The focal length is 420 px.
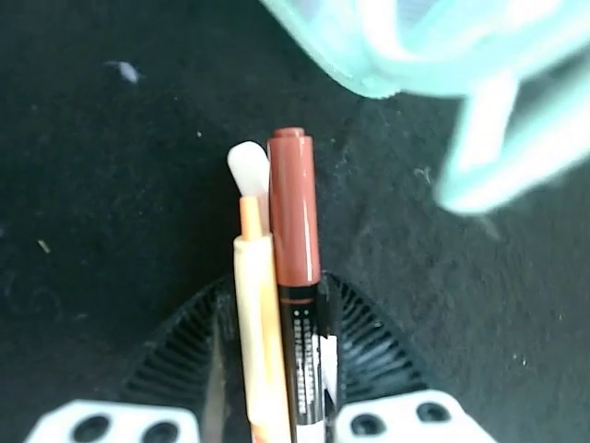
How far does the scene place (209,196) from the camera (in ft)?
0.47

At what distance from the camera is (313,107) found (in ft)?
0.54

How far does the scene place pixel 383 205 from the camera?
0.17 metres

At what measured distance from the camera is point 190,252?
139 mm

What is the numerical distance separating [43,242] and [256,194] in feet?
0.21

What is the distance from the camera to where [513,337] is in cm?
19.9

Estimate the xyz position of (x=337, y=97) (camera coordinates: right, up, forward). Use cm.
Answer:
(1.8, 4.7, 16.9)

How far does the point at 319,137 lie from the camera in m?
0.16

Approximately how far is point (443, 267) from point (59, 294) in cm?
14.8

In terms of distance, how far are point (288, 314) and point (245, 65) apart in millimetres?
91

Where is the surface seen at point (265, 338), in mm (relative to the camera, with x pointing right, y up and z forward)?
(-7, -33, 110)

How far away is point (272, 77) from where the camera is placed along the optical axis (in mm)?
157

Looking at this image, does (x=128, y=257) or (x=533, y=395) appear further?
(x=533, y=395)

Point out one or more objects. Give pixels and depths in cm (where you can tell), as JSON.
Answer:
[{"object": "brown-capped marker", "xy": [293, 212], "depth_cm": 11.1}, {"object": "teal zip strap", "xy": [498, 129]}]

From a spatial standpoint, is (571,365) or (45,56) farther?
(571,365)

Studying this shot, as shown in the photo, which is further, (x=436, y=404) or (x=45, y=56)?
(x=45, y=56)

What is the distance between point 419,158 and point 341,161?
4.1 cm

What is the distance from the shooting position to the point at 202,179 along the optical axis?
14.2 cm
